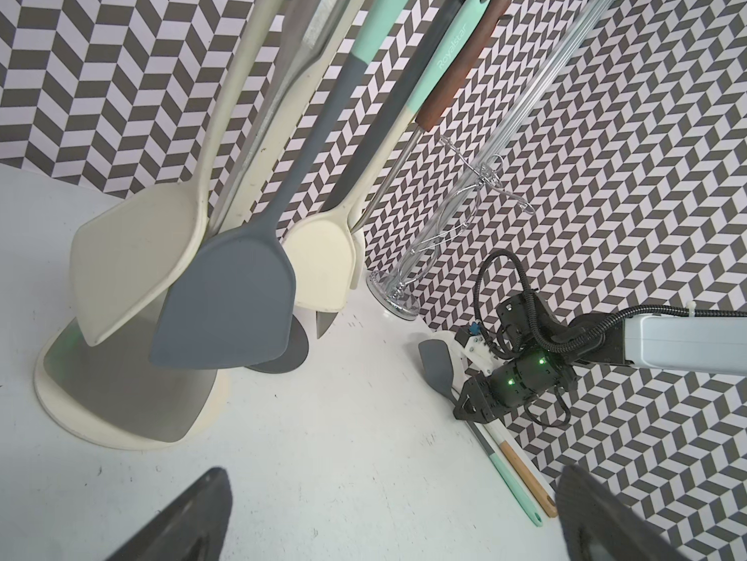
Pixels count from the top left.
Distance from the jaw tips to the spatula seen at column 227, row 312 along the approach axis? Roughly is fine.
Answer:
Approx. 5 in.
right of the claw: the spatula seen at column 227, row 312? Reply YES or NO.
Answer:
NO.
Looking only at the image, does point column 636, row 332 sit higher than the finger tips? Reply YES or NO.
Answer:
YES.
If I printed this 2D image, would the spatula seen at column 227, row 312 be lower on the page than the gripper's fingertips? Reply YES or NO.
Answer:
NO.
